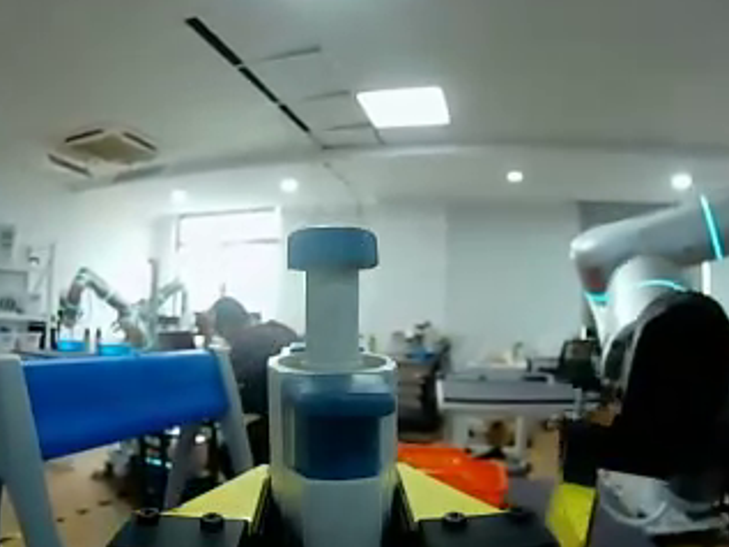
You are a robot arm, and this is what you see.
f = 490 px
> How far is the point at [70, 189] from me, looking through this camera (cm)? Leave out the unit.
486.1
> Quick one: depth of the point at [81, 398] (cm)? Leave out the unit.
29.9
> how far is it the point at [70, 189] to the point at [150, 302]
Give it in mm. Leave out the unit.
2738
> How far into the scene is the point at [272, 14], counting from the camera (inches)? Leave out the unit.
92.0
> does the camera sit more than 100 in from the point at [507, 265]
Yep.
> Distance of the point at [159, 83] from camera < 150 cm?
Nope.
